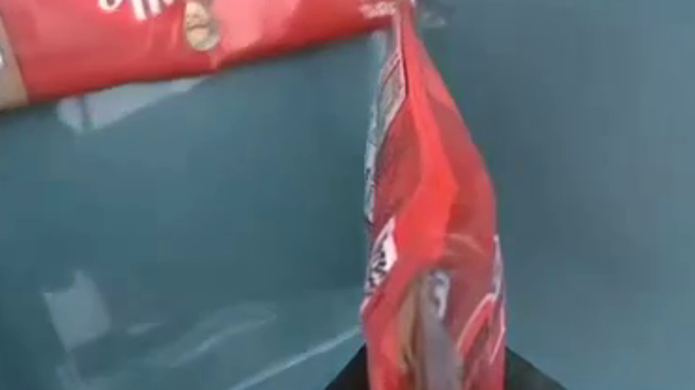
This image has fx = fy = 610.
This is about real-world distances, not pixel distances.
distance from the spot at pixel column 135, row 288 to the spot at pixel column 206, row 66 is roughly 6.9 cm
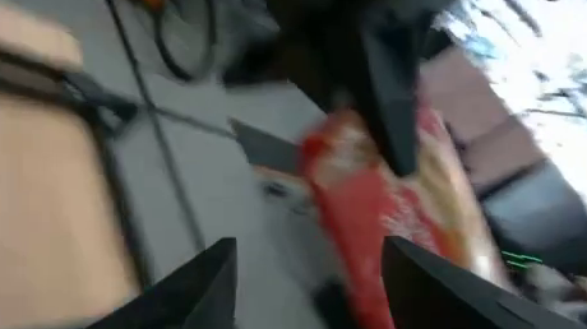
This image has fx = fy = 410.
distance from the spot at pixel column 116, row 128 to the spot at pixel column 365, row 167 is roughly 52.9 cm
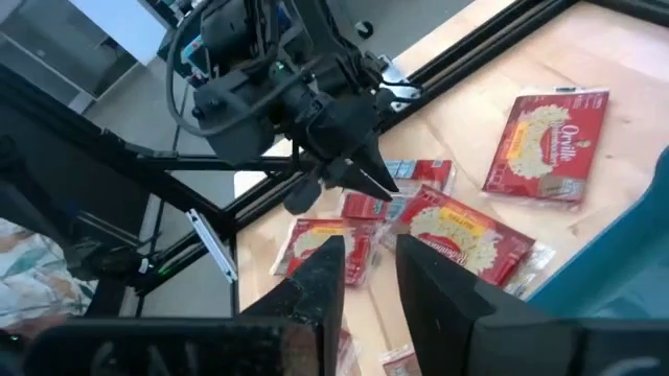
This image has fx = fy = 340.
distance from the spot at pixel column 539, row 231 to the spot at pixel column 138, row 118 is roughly 479.3 cm
